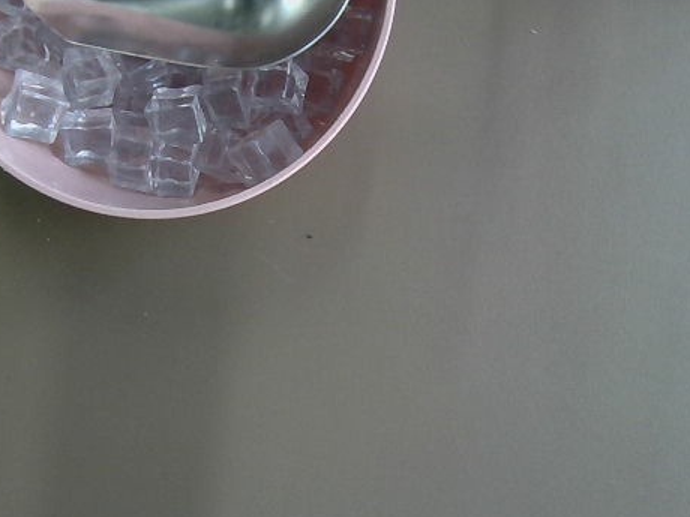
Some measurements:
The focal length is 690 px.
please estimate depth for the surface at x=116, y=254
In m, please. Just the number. 0.38
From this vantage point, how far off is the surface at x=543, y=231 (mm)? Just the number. 387
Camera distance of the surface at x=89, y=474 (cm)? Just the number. 37
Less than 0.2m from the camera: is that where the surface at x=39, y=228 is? Nope
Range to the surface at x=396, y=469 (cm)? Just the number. 38
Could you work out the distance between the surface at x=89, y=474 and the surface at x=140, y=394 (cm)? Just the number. 5
